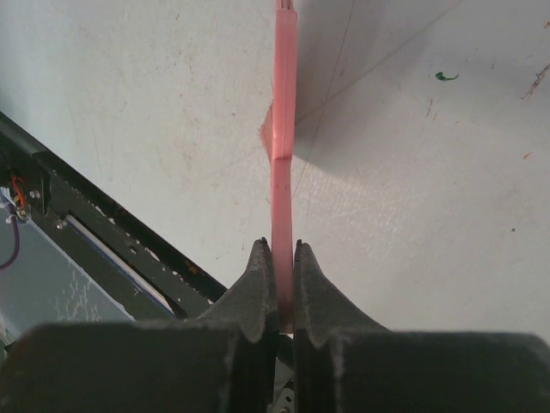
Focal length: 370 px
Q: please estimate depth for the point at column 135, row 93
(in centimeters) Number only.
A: 36.5
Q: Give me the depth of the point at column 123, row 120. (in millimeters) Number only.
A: 388
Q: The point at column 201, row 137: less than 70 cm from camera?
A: yes
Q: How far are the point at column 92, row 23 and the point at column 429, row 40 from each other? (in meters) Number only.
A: 0.326
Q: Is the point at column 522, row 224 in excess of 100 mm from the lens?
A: yes
